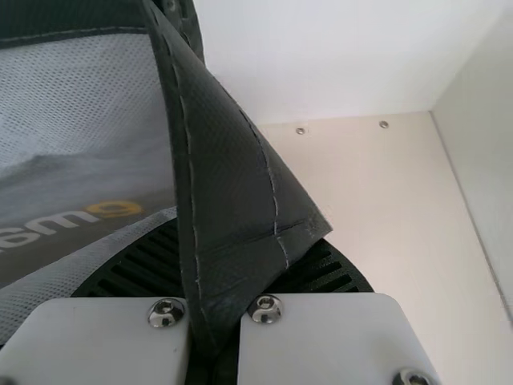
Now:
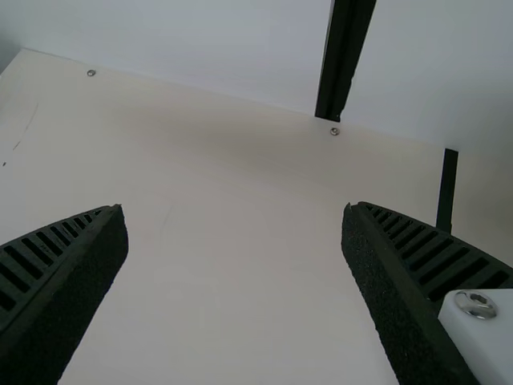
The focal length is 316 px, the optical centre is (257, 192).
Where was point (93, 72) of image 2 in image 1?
out of view
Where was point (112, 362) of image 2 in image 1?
out of view
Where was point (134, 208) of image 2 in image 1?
out of view
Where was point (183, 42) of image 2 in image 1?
out of view
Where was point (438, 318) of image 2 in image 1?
on the gripper
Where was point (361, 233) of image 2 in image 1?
on the gripper
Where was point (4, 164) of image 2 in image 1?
out of view
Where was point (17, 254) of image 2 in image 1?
on the gripper
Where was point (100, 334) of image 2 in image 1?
out of view
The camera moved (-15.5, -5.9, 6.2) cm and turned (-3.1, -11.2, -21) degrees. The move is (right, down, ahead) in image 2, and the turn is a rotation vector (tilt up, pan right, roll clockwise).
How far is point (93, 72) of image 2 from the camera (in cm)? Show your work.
In image 1: out of view, so can't triangulate
Depth ≈ 55.5 cm
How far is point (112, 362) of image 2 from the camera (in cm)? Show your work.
In image 1: out of view, so can't triangulate
Depth ≈ 37.0 cm
